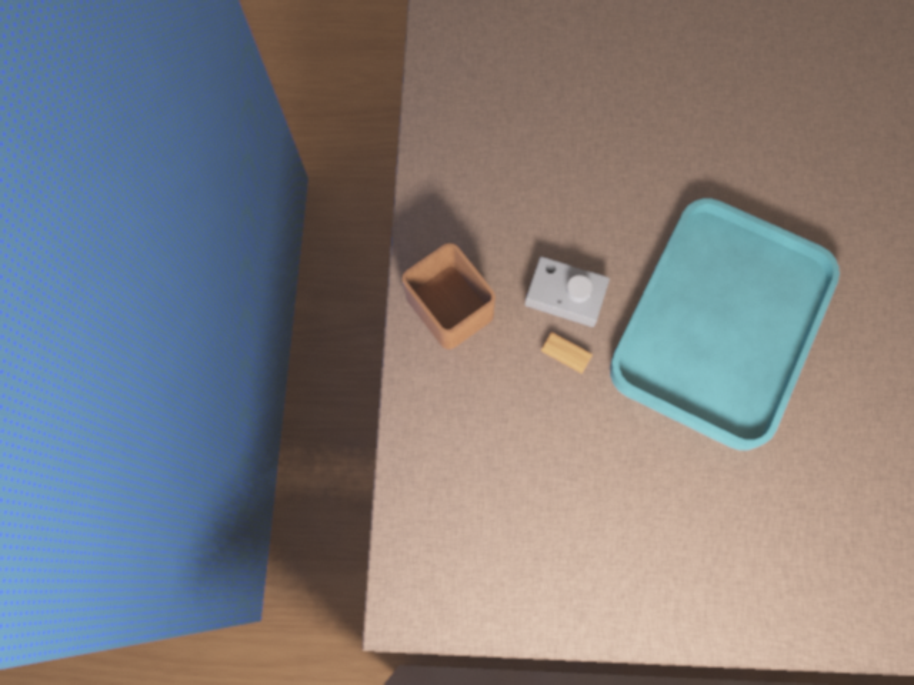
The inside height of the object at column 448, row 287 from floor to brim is 6cm.
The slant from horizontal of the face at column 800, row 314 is 0 degrees.
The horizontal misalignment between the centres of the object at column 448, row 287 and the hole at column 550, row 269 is 13cm.
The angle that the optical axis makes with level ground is 73 degrees.
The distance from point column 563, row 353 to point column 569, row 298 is 7cm.
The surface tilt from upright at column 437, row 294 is 90 degrees.
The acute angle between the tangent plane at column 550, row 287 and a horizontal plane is 0 degrees.
